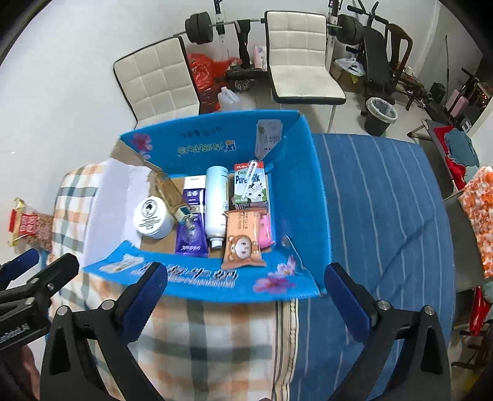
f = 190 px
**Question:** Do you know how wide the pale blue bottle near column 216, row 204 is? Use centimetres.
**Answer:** Around 4.2 cm

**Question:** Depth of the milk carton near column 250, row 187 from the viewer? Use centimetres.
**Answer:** Around 31.1 cm

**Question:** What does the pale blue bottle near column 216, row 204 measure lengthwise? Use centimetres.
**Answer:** Around 15.3 cm

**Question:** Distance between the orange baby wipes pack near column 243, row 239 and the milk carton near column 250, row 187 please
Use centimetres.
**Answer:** Around 8.7 cm

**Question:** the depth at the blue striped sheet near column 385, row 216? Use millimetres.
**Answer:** Around 315 mm

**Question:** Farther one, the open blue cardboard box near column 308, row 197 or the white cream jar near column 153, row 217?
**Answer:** The white cream jar

